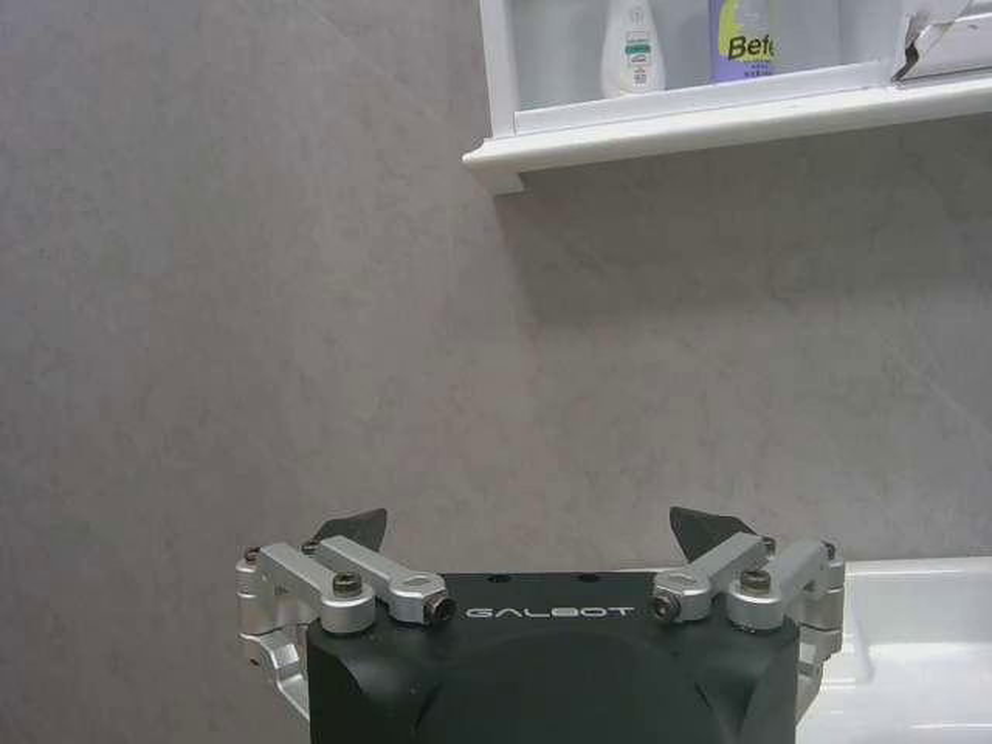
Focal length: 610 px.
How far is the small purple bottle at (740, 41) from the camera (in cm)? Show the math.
Actual span ≈ 4.2 cm
Endpoints: (712, 41), (774, 41)
Span in pixels = 774 − 712 = 62 px
Depth = focal length × actual span / span in pixels = 610 × 4.2 / 62 = 41.3 cm
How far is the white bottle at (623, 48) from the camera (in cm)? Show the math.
Actual span ≈ 4.1 cm
Endpoints: (603, 48), (659, 48)
Span in pixels = 659 − 603 = 56 px
Depth = focal length × actual span / span in pixels = 610 × 4.1 / 56 = 44.7 cm
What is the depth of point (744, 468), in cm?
55.3
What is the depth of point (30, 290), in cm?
63.1
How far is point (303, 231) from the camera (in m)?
0.579
